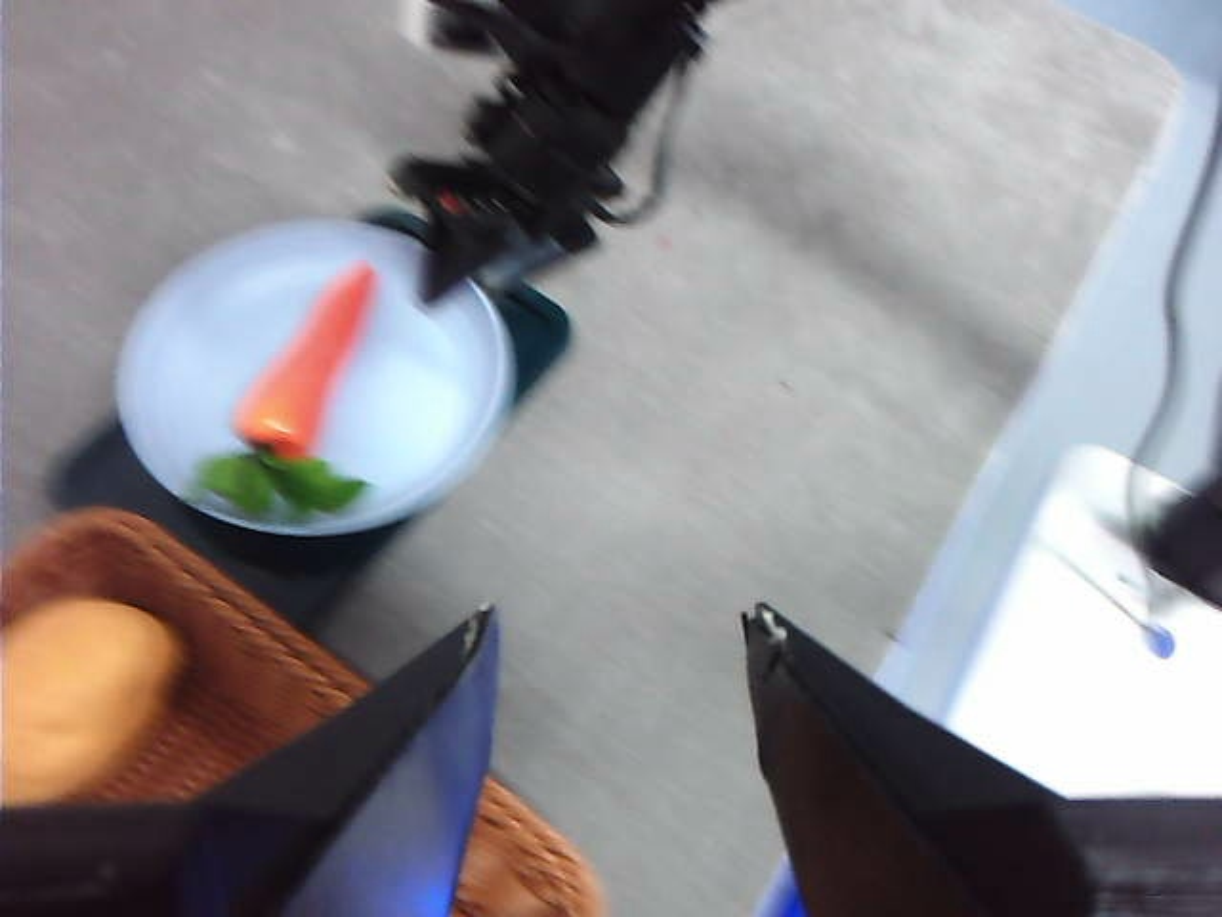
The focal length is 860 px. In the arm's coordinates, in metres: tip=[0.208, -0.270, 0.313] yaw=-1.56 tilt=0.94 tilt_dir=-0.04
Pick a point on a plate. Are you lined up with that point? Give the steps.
Plate: pixel (411, 409)
Going straight down, the gripper lands at: (582, 878)
Gap right in the picture ≈ -0.103 m
Gap up in the picture ≈ 0.246 m
Picture right, in the arm's axes = (cos(yaw), sin(yaw)) = (cos(-1.56), sin(-1.56)) = (0.011, -1.000)
Picture up, in the arm's axes = (-sin(yaw), cos(yaw)) = (1.000, 0.011)
Move = gap right · picture right + gap up · picture up = -0.103 · (0.011, -1.000) + 0.246 · (1.000, 0.011) = (0.245, 0.106) m
Target = tip + move = (0.208, -0.270) + (0.245, 0.106) = (0.453, -0.164) m
Distance to move = √(0.245² + 0.106²) = 0.267 m
Lined up (within 0.02 m)? 0.267 ≥ 0.02, so no
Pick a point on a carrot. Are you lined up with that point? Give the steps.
Carrot: pixel (308, 362)
Going straight down, the gripper lands at: (582, 878)
Gap right in the picture ≈ -0.159 m
Gap up in the picture ≈ 0.262 m
Picture right, in the arm's axes = (cos(yaw), sin(yaw)) = (cos(-1.56), sin(-1.56)) = (0.011, -1.000)
Picture up, in the arm's axes = (-sin(yaw), cos(yaw)) = (1.000, 0.011)
Move = gap right · picture right + gap up · picture up = -0.159 · (0.011, -1.000) + 0.262 · (1.000, 0.011) = (0.260, 0.162) m
Target = tip + move = (0.208, -0.270) + (0.260, 0.162) = (0.468, -0.108) m
Distance to move = √(0.260² + 0.162²) = 0.306 m
Lined up (within 0.02 m)? 0.306 ≥ 0.02, so no
